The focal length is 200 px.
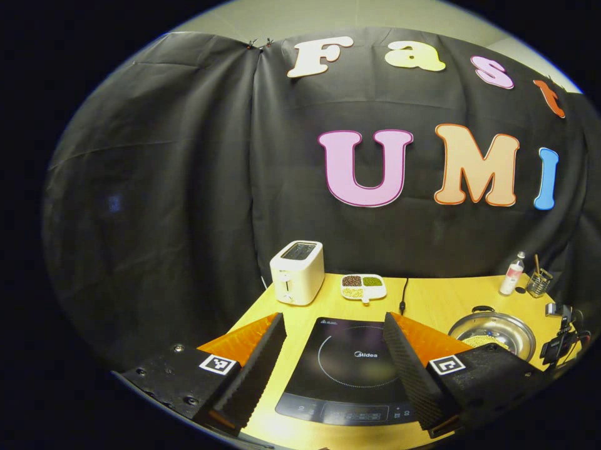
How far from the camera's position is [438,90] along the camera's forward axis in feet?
1.315

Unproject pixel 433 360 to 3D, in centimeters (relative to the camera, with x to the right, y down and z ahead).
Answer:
(5.8, 7.3, 5.6)

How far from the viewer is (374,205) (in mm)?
637

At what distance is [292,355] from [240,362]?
395 millimetres

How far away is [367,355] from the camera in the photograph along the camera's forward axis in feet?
0.999

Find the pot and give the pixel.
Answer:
(491, 331)

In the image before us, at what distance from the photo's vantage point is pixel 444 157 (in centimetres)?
48.3

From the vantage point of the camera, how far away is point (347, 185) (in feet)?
2.147

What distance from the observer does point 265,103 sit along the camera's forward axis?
2.216 feet

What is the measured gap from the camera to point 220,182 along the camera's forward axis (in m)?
0.679

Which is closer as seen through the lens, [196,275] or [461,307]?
[461,307]

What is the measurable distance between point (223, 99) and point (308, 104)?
1.129 feet

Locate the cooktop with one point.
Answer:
(350,369)

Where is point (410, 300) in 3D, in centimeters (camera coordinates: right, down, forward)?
(33.9, 27.8, 52.1)

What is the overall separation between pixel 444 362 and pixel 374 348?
0.360 meters

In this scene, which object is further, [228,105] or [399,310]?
[228,105]

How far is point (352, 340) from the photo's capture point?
0.357 meters

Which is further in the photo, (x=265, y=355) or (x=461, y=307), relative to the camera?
(x=461, y=307)

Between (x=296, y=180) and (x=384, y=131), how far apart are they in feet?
1.199
